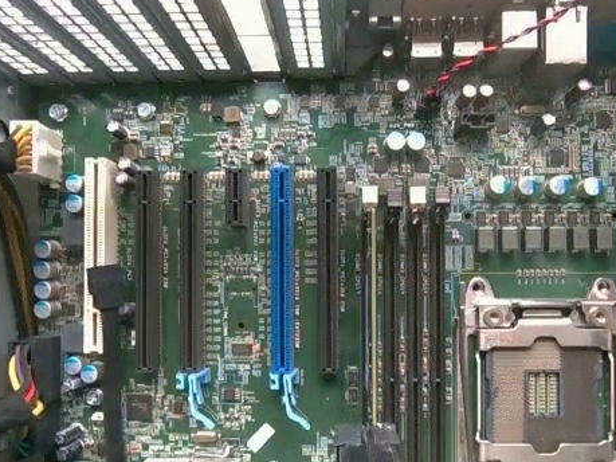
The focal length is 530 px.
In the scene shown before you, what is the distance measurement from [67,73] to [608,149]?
24.6 centimetres

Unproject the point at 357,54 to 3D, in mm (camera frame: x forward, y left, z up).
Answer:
(244, -23, 80)

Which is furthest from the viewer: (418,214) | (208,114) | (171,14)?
(208,114)

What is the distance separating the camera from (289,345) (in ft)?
0.76

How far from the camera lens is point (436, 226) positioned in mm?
235

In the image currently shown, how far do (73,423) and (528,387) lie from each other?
20.8cm

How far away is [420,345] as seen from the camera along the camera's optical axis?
232 mm

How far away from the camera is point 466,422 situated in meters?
0.22

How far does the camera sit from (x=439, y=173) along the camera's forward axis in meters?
0.24

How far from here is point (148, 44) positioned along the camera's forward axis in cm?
21.5

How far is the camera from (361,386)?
0.767 feet

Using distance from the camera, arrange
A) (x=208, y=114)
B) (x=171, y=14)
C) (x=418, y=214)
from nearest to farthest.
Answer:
(x=171, y=14)
(x=418, y=214)
(x=208, y=114)

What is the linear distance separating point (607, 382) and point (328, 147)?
16.4 cm

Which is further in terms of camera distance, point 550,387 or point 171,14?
point 550,387

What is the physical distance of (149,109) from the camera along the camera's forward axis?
0.821ft

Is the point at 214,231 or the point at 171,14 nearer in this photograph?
the point at 171,14

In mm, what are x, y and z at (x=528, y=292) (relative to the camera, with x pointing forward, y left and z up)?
(232, -99, -27)

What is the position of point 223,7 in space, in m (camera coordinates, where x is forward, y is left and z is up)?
(0.185, 0.028, 0.076)

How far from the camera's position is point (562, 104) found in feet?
0.78

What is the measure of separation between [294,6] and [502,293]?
0.484 ft

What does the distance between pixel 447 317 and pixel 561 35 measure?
125 mm

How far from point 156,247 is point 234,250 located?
0.116ft
